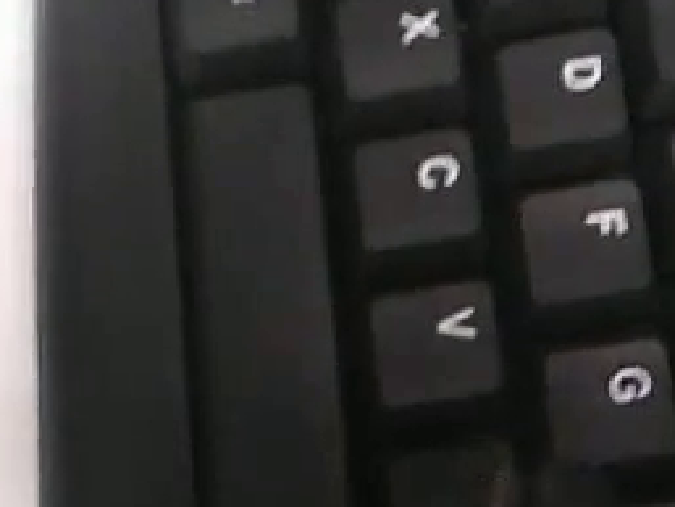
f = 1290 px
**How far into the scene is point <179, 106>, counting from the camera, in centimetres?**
16.6 cm

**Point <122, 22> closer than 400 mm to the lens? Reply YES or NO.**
YES

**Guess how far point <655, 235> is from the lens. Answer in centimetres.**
14.8 cm

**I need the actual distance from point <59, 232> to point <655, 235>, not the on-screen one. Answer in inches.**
2.9 in

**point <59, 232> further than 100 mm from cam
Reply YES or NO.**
YES

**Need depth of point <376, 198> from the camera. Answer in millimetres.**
154 mm

